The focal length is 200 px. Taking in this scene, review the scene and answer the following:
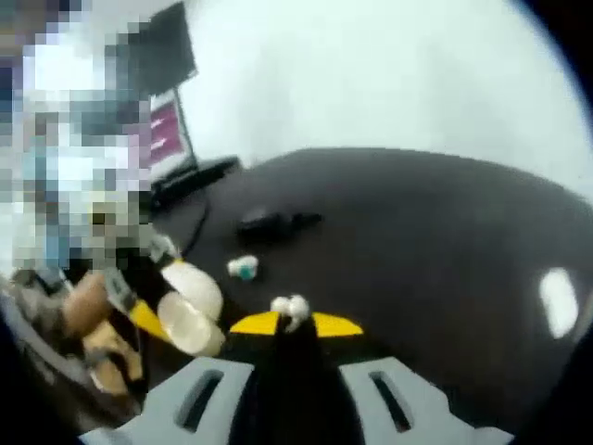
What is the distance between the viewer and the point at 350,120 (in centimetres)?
61.7

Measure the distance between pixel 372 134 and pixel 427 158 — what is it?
0.857ft

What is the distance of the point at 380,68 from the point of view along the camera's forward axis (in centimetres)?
42.0

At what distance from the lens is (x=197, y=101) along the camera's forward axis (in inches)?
49.92

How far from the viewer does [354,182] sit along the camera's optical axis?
0.329m

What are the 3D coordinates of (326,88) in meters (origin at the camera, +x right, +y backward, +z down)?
(0.110, -0.599, -0.502)

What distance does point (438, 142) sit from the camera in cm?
42.8

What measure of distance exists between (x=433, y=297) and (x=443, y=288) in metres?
0.012

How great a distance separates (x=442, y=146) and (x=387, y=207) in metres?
0.419

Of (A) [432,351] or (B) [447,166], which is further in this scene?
(B) [447,166]

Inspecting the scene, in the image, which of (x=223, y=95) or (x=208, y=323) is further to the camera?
(x=223, y=95)

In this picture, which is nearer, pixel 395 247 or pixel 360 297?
pixel 360 297

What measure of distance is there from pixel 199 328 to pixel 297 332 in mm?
61

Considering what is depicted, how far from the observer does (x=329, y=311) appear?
125 millimetres

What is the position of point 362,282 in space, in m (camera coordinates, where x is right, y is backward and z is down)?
(0.050, -0.141, 0.045)

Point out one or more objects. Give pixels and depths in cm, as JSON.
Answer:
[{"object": "small white earphone", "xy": [291, 308], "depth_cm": 11.2}, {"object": "pale teal-marked earbud", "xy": [243, 268], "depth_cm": 16.8}]

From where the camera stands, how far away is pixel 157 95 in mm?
414

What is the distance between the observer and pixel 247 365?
5.5 cm
